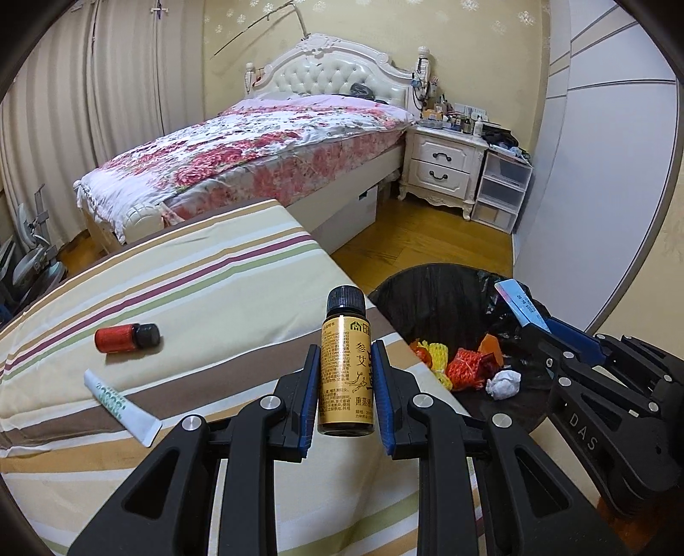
The packet @ <519, 301> gets reached by a sideways scan starting at the image centre if the scan goes which way, right or left?
=> right
Working right-to-left across the frame, which of the gold-labelled bottle @ <345, 376> and the red bottle @ <126, 337> gets handled last, the red bottle @ <126, 337> or the gold-labelled bottle @ <345, 376>?
=> the red bottle
If a ripple spread out evenly in all directions from the camera, which object would it pass first, the red bottle @ <126, 337> or the gold-labelled bottle @ <345, 376>?
=> the gold-labelled bottle
Sweeping the gold-labelled bottle @ <345, 376> farther from the red bottle @ <126, 337>: fingers go on which side of the gold-labelled bottle @ <345, 376>, left or right, in the camera view?
=> left
First claim: the red bottle @ <126, 337> is closer to the camera than the gold-labelled bottle @ <345, 376>. Second claim: the gold-labelled bottle @ <345, 376> is closer to the camera than the red bottle @ <126, 337>. Which should be accepted, the first claim or the second claim?
=> the second claim
